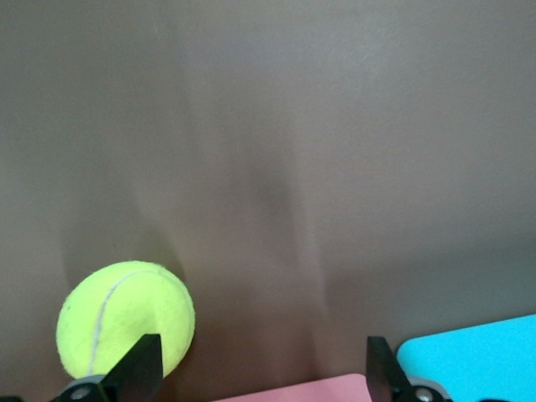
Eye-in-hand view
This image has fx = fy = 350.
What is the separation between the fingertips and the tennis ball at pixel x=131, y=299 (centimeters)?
I estimate 6.7 centimeters.
